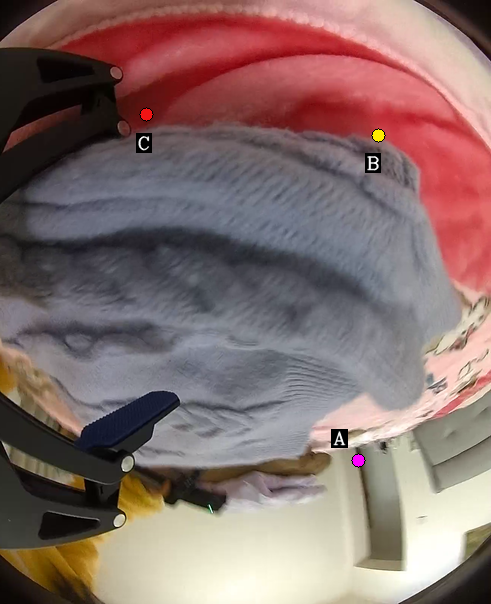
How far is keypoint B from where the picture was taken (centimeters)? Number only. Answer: 7.5
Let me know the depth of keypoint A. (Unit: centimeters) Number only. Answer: 222.3
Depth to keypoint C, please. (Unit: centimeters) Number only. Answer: 6.9
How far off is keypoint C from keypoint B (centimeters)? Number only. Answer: 10.6
